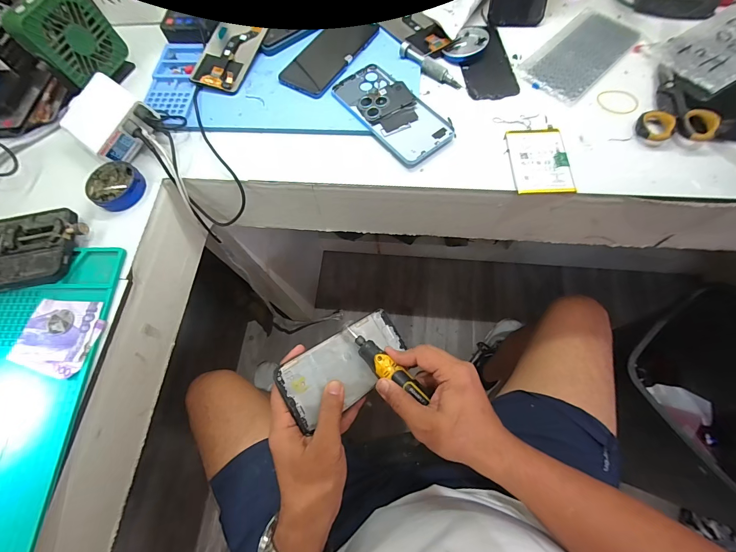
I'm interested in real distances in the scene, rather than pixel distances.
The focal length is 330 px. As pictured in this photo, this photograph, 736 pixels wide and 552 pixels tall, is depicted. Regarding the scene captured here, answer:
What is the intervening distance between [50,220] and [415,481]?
0.542 metres

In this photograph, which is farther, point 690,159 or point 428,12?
point 428,12

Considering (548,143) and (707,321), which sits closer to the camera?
(548,143)

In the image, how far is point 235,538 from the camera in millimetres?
418

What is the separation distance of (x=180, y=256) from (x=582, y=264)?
122.5 cm

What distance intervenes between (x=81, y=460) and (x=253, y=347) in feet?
2.569

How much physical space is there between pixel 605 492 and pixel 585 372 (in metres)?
0.234

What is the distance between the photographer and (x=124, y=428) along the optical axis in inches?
14.82

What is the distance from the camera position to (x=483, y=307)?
112.5cm

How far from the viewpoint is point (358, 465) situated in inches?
20.65

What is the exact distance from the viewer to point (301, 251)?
3.167 feet

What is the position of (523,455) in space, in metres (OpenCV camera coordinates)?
(0.141, 0.163, 0.298)

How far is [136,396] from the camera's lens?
0.390 m

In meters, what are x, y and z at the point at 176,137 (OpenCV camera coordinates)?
(-0.258, -0.187, 0.440)

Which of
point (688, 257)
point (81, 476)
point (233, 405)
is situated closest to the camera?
point (81, 476)

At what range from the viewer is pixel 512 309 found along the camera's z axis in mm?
1114

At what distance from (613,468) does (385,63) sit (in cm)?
63.5

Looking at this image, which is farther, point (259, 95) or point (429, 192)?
point (259, 95)

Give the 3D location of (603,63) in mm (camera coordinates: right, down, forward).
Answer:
(322, -290, 446)

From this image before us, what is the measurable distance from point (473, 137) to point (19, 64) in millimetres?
702

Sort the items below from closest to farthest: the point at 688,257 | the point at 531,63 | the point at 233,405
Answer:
1. the point at 531,63
2. the point at 233,405
3. the point at 688,257

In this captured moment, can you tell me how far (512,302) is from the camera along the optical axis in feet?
3.683

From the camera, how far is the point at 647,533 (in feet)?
0.906
